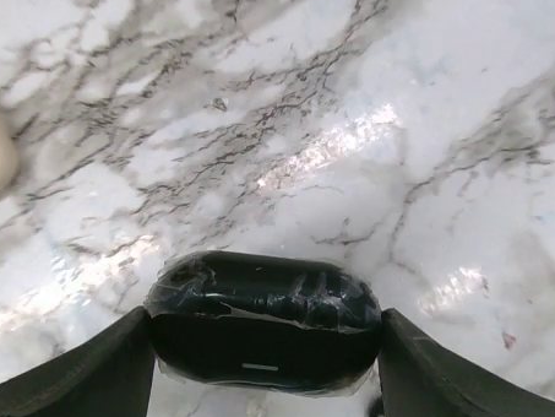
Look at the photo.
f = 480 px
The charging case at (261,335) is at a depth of 12.7 cm.
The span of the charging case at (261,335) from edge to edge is 3.7 cm.
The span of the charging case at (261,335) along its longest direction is 6.4 cm.
